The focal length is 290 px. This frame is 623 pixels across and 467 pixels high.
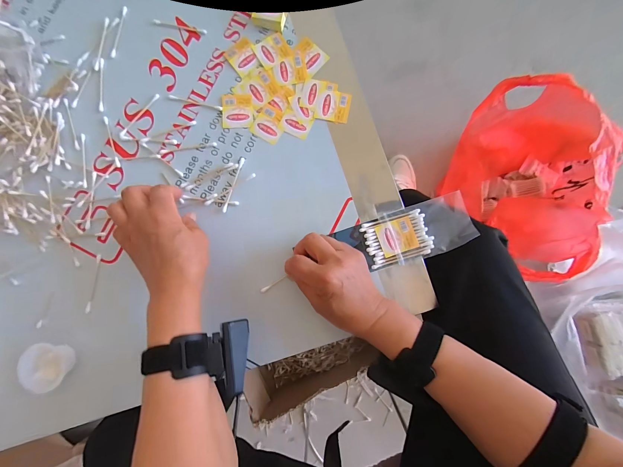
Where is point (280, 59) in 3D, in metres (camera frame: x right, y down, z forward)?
(-0.041, -0.228, 0.379)

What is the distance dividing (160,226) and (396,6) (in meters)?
0.934

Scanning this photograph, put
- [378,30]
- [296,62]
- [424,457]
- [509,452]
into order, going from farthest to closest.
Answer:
[378,30] → [296,62] → [424,457] → [509,452]

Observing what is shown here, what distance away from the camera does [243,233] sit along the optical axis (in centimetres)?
36.8

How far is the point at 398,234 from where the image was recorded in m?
0.352

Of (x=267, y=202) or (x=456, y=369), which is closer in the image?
(x=456, y=369)

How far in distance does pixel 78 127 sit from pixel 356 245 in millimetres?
392

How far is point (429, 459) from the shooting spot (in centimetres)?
31.8

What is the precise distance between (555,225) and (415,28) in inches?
26.02

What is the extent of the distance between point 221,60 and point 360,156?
0.226 metres

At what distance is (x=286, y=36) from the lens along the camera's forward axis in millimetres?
383

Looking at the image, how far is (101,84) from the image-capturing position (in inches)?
15.12

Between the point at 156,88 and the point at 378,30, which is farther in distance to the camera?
the point at 378,30

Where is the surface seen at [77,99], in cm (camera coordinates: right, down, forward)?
(-30.7, -17.7, 38.1)

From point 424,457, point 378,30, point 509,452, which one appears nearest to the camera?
point 509,452

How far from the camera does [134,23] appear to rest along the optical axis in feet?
1.274

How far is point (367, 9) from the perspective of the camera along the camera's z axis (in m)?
0.848

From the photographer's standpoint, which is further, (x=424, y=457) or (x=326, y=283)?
(x=424, y=457)

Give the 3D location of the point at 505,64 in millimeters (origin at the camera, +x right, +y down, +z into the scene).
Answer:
(614, -536, 918)

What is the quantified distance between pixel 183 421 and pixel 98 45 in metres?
0.467

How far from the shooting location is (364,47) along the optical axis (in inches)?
35.51

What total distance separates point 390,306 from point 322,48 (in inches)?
13.24

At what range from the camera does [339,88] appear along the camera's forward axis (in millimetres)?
375
